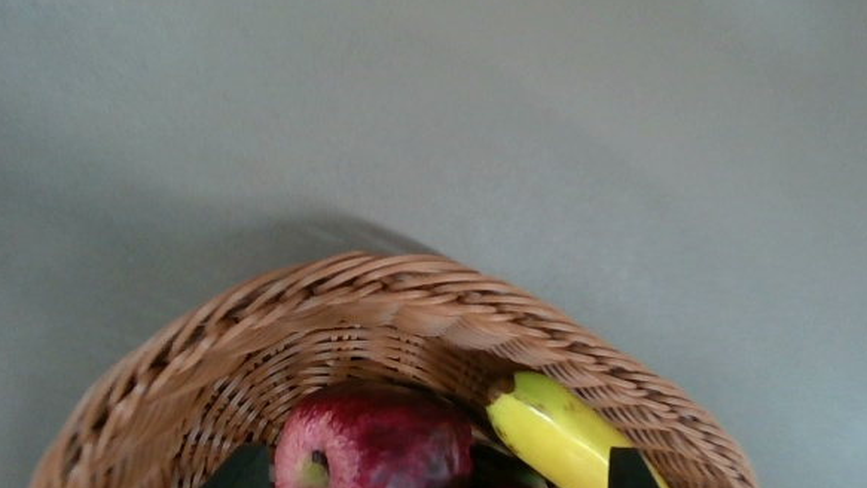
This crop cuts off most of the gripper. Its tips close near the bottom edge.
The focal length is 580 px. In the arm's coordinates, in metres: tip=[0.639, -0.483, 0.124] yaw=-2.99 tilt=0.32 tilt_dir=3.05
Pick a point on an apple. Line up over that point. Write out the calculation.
Apple: pixel (372, 456)
Spot straight below the gripper: (390, 382)
Offset right in the image ≈ -0.013 m
Offset up in the image ≈ -0.016 m
Image right, in the arm's axes = (cos(yaw), sin(yaw)) = (cos(-2.99), sin(-2.99)) = (-0.989, -0.151)
Image up, in the arm's axes = (-sin(yaw), cos(yaw)) = (0.151, -0.989)
Move = offset right × image right + offset up × image up = -0.013 × (-0.989, -0.151) + (-0.016) × (0.151, -0.989) = (0.010, 0.018) m
Goal = tip + move = (0.639, -0.483) + (0.010, 0.018) = (0.649, -0.465) m
Length of the move = √(0.010² + 0.018²) = 0.021 m
Already lined up (within 0.02 m)? 0.021 ≥ 0.02, so no
